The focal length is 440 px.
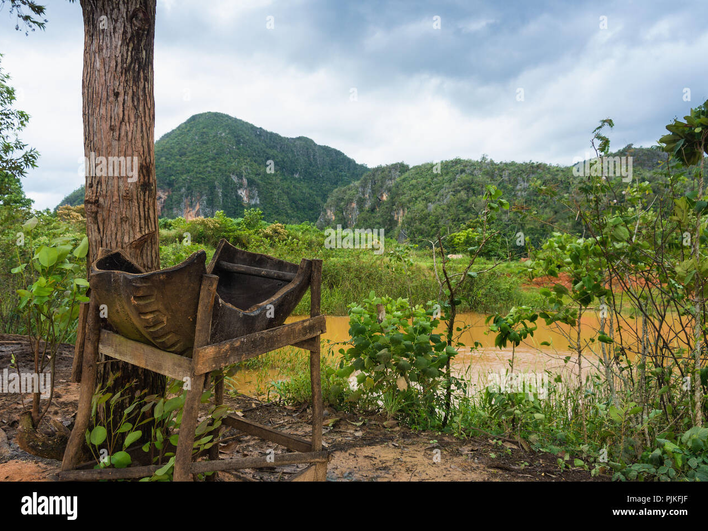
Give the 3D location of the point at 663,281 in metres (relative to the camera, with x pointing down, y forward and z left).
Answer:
(0.10, 2.61, -1.86)

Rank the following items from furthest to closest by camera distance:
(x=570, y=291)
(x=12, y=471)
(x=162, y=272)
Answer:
1. (x=570, y=291)
2. (x=12, y=471)
3. (x=162, y=272)

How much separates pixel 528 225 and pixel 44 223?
43.2 feet

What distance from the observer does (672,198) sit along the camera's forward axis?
2.21m

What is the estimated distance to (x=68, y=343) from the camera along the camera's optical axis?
171 inches

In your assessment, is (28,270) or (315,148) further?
(315,148)

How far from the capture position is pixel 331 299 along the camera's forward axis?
366 inches

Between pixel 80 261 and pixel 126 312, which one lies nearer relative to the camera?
pixel 126 312

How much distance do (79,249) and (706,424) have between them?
129 inches

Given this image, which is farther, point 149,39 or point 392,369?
point 392,369

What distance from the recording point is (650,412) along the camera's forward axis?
247cm

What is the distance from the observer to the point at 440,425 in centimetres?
299

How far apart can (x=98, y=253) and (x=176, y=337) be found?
2.87 feet

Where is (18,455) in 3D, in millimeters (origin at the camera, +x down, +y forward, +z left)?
(960, 2206, 1702)

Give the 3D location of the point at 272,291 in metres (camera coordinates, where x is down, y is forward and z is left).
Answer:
(0.13, 2.22, 0.42)

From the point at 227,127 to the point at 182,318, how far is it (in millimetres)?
42159

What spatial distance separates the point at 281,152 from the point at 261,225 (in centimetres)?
2567

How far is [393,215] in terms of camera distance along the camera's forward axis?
34.3 metres

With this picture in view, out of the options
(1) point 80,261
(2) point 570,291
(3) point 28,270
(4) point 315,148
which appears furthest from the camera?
(4) point 315,148

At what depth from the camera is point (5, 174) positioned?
28.8 ft

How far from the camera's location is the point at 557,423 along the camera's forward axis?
2980mm

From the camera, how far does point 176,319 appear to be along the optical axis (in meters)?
1.44

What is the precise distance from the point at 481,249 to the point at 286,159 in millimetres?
43632
